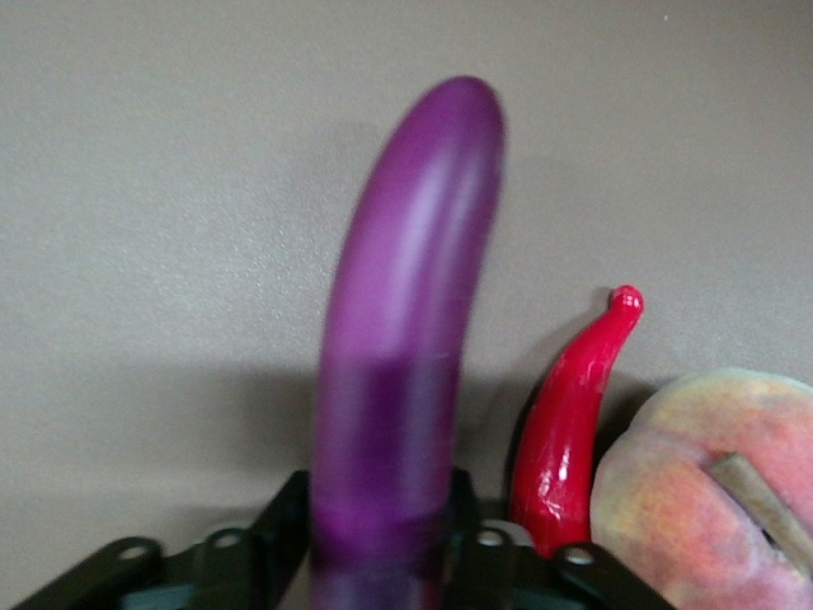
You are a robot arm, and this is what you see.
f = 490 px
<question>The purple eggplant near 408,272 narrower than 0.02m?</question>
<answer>no</answer>
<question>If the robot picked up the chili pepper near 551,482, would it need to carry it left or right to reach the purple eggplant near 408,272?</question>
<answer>left</answer>
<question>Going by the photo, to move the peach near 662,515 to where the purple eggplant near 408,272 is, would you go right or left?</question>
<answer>left</answer>
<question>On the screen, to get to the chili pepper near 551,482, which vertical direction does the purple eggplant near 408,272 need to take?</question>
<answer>down</answer>
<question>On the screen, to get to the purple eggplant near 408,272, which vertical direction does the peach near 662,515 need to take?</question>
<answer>up</answer>
